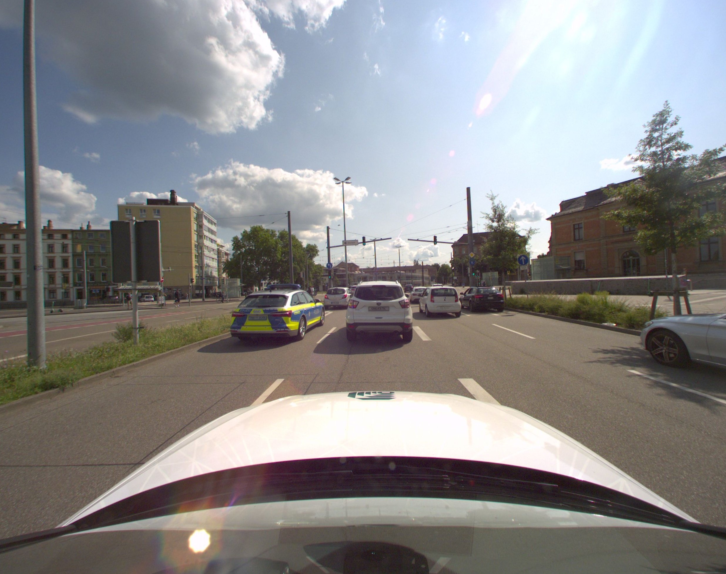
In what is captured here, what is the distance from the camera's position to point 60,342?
9.60 meters

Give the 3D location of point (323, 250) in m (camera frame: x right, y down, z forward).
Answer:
(-4.53, -4.17, 32.84)

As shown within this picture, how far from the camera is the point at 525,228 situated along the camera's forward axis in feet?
59.9

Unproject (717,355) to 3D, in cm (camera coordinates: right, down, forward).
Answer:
(555, 105, 439)

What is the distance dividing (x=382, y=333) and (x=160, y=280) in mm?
5957

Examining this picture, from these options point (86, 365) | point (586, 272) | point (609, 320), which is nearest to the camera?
point (86, 365)

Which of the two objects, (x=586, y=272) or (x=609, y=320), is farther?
(x=586, y=272)

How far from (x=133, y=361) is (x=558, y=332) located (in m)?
10.9

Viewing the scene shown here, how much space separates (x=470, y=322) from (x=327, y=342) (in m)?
6.32

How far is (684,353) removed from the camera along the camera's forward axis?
4.83 metres

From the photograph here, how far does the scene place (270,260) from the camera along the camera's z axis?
79.9 m

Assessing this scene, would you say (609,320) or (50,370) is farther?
(609,320)

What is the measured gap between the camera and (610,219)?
8.74 metres

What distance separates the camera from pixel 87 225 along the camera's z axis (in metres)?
71.4

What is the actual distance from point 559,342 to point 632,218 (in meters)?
4.76

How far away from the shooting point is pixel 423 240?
27.5 meters

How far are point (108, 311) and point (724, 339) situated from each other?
4008 cm

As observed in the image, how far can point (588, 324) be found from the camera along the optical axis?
9.97 meters

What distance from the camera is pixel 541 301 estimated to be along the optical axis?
1407 cm

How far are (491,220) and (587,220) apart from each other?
1225 inches

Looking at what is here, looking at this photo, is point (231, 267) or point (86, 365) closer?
point (86, 365)

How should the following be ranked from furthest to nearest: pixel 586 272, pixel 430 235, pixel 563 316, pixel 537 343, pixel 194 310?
pixel 586 272
pixel 430 235
pixel 194 310
pixel 563 316
pixel 537 343

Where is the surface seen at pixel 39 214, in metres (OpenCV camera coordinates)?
(-5.82, -1.30, 5.20)
